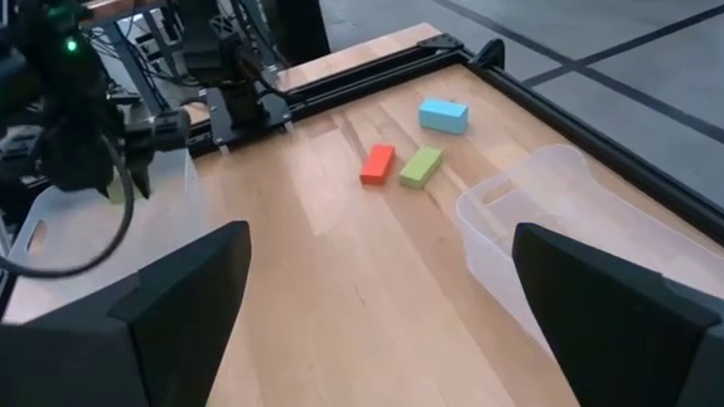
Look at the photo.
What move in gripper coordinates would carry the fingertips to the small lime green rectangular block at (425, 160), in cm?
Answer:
9.6 centimeters right, then 10.3 centimeters down, then 38.0 centimeters forward
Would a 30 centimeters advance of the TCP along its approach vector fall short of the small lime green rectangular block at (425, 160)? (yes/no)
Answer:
yes
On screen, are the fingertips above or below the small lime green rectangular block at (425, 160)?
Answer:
below
